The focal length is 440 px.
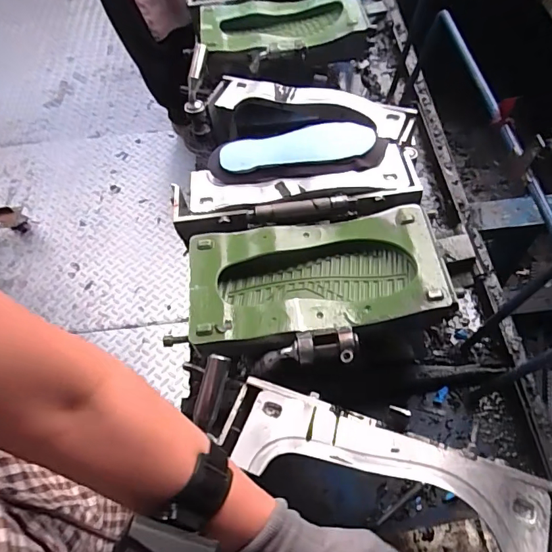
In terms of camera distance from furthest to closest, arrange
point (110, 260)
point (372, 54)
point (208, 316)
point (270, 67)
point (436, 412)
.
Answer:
point (110, 260) → point (372, 54) → point (270, 67) → point (436, 412) → point (208, 316)

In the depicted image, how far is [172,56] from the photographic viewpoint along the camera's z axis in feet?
5.165

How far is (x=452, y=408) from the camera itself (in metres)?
0.634

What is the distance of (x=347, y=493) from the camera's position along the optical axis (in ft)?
1.953

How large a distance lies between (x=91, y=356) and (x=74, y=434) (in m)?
0.055

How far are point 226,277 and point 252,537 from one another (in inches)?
13.94

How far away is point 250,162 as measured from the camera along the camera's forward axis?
68.0cm

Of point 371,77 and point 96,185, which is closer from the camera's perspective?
point 371,77

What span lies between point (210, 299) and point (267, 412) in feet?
0.538

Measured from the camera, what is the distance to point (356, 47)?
3.035 ft

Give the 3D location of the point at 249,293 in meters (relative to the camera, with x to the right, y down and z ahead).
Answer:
(-0.034, 0.024, 0.627)

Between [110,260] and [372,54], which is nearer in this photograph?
[372,54]

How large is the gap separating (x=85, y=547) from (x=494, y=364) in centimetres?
56.1

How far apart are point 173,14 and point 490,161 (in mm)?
1295

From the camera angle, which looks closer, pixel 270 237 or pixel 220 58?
pixel 270 237

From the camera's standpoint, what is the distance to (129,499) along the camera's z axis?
35.7 cm

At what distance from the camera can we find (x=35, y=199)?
1.910 metres

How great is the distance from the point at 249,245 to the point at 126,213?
1.327m

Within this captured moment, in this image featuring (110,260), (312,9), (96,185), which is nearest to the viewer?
(312,9)

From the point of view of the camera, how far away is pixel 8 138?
2.157 m

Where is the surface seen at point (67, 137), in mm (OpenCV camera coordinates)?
(-931, -623, 2129)

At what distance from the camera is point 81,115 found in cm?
220.8

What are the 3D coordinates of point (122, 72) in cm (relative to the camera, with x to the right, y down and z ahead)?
(-73.3, -98.6, 226.8)
